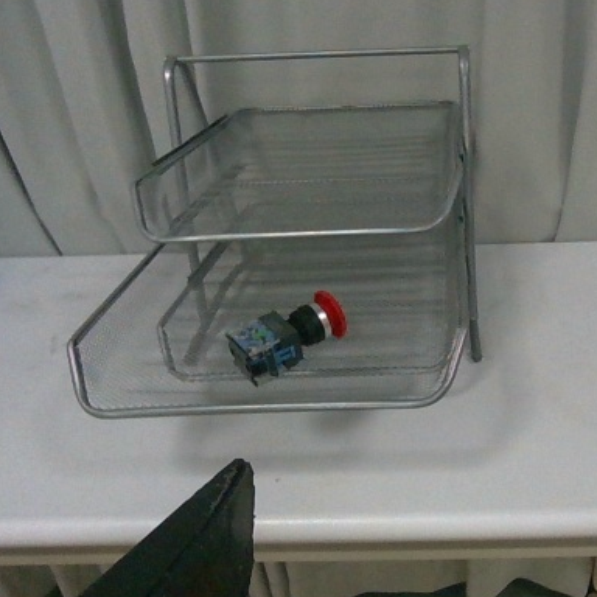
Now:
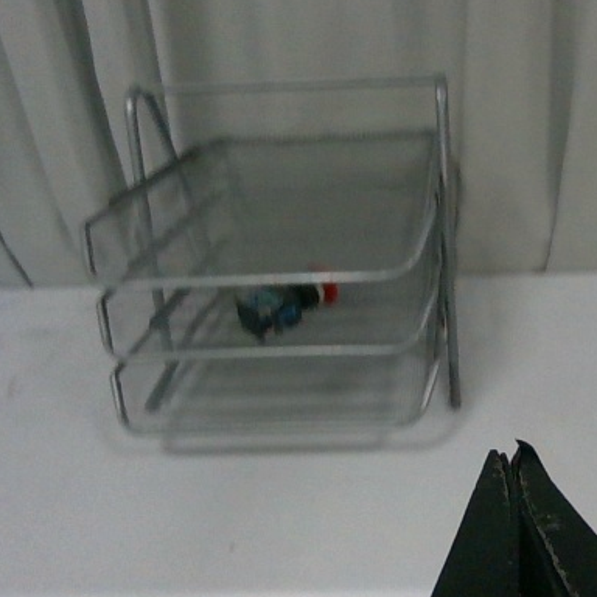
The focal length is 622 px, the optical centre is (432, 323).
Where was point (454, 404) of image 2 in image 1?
[476, 358]
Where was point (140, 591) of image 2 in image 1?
hidden
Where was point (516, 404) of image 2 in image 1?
[534, 357]
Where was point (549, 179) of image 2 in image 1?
[561, 150]
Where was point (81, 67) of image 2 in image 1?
[114, 40]
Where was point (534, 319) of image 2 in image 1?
[546, 282]
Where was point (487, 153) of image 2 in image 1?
[502, 124]
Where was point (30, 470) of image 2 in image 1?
[79, 416]
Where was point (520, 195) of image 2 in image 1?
[532, 165]
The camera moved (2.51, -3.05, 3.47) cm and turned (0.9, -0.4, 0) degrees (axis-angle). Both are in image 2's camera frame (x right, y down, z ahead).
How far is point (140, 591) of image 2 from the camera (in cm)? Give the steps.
Match in image 1: hidden, so can't triangulate
Estimated depth: about 40.1 cm
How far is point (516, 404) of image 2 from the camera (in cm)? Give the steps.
Match in image 1: (534, 357)
Lens distortion: small
Without the rotation = (534, 357) rotated by (-0.9, 0.4, 0) degrees = (539, 367)
Shift in y = 367 - 404 = -37 px
Pixels from centre = 367 - 323 = 44 px
Depth = (focal length * move down - pixels from centre * move ahead) / shift = (622 * (-3.05) - 44 * 3.47) / (-37) = (-1897.1 - 152.68) / (-37) = -2049.78 / (-37) = 55.4 cm
